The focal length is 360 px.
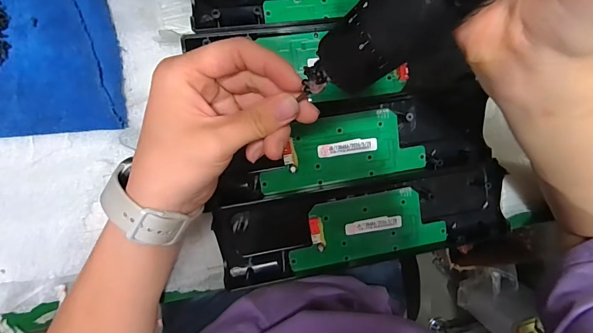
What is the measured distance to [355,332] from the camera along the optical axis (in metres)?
0.316

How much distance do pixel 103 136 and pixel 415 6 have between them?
25.6 cm

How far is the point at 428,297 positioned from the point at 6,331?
3.607 ft

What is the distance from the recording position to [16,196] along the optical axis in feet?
0.972

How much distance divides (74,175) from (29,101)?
0.062m

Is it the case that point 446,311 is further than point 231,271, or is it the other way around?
point 446,311

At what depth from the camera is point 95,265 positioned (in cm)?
24.4

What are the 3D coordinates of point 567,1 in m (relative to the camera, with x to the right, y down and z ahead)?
(0.092, -0.056, 0.116)

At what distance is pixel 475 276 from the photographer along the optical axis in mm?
1042

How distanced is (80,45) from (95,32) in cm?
1.5

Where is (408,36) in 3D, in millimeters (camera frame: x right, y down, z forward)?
(47, -54, 147)

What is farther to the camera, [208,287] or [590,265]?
[208,287]

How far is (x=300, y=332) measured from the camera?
34.4 centimetres

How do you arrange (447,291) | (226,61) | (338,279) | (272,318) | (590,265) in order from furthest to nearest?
(447,291), (338,279), (272,318), (590,265), (226,61)

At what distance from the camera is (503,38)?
14.2cm

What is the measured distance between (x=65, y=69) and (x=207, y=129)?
0.513 feet

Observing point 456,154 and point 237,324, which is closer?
point 456,154

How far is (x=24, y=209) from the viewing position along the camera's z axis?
29.7 cm

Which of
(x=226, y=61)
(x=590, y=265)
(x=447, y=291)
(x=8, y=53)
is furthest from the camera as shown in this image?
(x=447, y=291)

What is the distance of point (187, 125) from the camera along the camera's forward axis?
0.671 ft

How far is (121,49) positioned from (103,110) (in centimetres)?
4.9

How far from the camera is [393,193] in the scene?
0.974 ft

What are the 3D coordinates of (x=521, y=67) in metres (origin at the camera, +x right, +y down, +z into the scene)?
(0.095, -0.042, 0.145)
